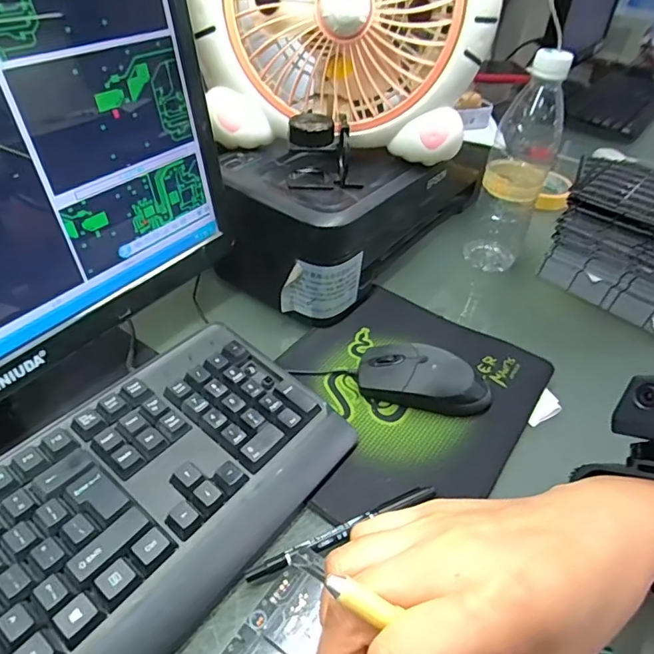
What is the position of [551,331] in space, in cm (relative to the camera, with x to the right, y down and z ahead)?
(27.5, 0.5, 60.7)

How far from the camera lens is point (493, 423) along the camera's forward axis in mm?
414

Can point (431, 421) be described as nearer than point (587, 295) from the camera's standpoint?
Yes

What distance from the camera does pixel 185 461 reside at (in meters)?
0.34

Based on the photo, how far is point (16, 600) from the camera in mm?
264

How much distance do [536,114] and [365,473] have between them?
1.265ft

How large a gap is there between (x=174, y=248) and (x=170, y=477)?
187 millimetres

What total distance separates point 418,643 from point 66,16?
36.0 centimetres

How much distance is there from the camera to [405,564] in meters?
0.18

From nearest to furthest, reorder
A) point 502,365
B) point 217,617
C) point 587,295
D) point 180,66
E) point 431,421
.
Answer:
point 217,617 → point 180,66 → point 431,421 → point 502,365 → point 587,295

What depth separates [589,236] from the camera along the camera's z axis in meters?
0.53

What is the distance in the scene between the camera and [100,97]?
1.051 ft

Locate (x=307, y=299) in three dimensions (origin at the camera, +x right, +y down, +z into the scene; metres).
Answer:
(-0.019, -0.026, 0.468)

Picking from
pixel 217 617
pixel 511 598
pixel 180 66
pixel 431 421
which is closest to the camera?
pixel 511 598

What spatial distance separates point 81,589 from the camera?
27.2cm

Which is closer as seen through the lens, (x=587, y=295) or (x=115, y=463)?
(x=115, y=463)

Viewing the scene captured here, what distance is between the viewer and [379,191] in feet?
1.52

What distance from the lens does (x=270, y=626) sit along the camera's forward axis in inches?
8.43

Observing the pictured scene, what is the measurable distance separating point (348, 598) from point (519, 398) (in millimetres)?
312

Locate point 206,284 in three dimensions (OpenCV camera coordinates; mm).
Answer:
(-134, -48, 551)

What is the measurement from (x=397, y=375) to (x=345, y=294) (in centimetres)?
10.4

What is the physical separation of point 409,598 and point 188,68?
0.37 metres
